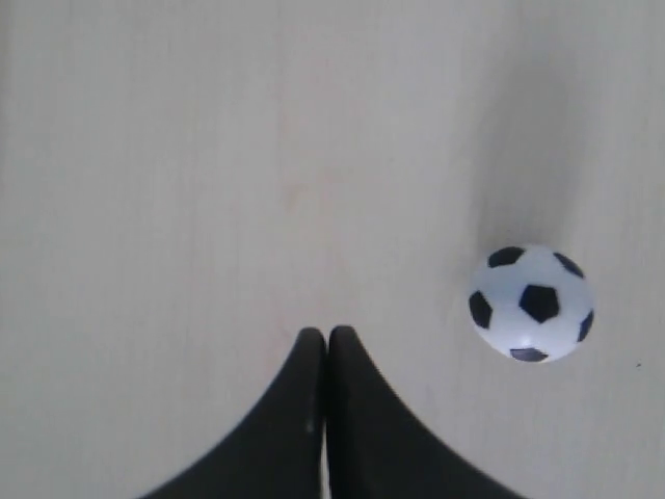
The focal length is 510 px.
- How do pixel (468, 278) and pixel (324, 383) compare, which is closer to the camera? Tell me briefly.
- Pixel (324, 383) is nearer the lens.
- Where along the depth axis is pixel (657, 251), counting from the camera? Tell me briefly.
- 16.9cm, roughly.
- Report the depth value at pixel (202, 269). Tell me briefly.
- 18.1cm.
